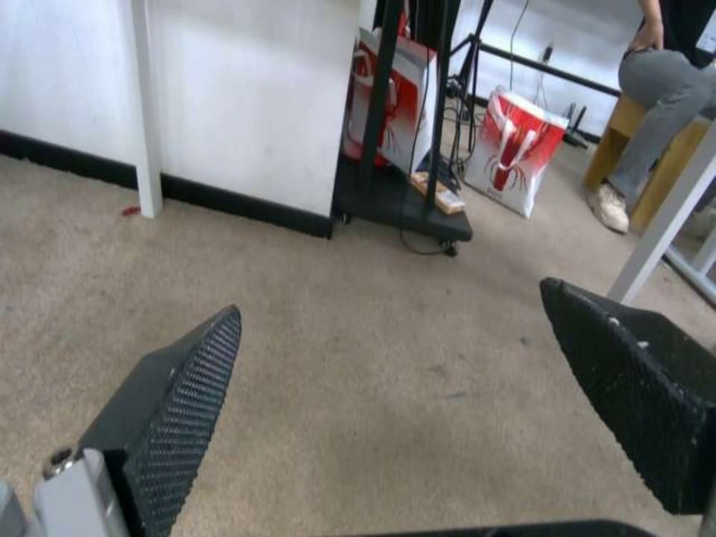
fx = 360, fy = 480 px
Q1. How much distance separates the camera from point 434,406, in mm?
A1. 686 mm

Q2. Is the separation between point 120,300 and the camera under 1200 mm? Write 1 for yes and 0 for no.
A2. 1

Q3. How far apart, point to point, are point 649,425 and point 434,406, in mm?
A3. 637 mm

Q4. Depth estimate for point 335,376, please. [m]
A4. 0.676 m

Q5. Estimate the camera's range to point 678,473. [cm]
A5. 7.0 cm

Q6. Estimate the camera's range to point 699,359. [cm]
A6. 7.5 cm

